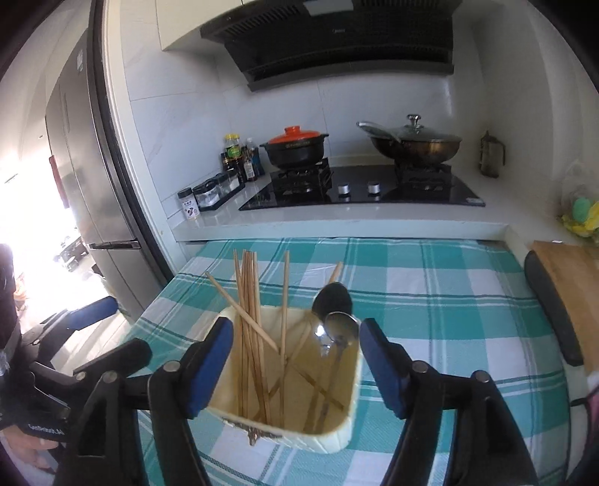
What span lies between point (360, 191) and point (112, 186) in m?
0.884

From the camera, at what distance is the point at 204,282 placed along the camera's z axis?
1.752 feet

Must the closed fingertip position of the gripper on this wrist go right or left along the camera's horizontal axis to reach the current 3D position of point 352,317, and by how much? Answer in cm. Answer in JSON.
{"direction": "right", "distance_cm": 5.0}

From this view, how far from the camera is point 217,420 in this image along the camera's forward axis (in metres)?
0.251

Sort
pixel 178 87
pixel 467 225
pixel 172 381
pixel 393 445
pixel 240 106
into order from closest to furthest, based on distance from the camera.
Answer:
pixel 172 381
pixel 393 445
pixel 467 225
pixel 178 87
pixel 240 106

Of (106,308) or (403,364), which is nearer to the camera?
(403,364)

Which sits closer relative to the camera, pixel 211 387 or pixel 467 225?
pixel 211 387

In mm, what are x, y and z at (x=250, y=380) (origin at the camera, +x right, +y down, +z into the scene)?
(-54, 146, 244)

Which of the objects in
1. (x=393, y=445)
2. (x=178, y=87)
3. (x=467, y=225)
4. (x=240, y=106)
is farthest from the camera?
(x=240, y=106)

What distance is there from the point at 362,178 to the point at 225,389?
75.3 centimetres

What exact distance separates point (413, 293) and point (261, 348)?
0.286 m

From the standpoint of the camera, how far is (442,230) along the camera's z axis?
1.509 feet

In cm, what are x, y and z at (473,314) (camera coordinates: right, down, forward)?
(30.1, 9.5, 29.5)

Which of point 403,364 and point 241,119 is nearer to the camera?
point 403,364

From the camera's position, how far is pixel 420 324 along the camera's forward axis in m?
0.318

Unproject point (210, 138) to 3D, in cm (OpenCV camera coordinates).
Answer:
(-38.6, -54.5, 89.1)

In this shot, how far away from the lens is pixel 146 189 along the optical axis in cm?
61.5

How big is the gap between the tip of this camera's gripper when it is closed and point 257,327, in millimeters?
123

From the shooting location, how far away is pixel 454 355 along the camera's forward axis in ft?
0.833

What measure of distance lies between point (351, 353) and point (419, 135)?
2.074 feet

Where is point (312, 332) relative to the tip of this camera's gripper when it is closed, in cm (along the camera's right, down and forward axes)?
(1.7, 4.1, 10.4)

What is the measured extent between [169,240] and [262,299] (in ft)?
1.637

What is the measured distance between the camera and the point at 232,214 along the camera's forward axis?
2.355ft

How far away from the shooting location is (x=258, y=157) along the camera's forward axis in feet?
3.429

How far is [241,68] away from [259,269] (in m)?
0.851

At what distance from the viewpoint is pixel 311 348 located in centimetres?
23.1

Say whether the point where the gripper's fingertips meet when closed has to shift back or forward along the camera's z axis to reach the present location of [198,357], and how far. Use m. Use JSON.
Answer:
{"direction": "back", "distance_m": 0.046}
